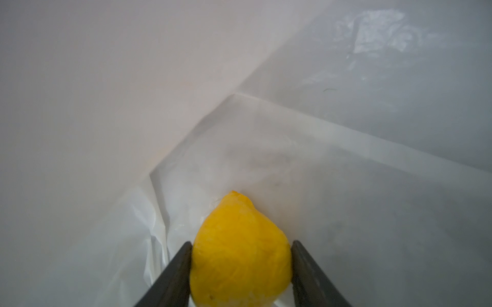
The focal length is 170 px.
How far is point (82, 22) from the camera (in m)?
0.24
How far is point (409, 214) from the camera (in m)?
0.10
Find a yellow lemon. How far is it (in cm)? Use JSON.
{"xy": [241, 269], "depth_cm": 7.5}
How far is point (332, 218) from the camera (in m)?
0.11
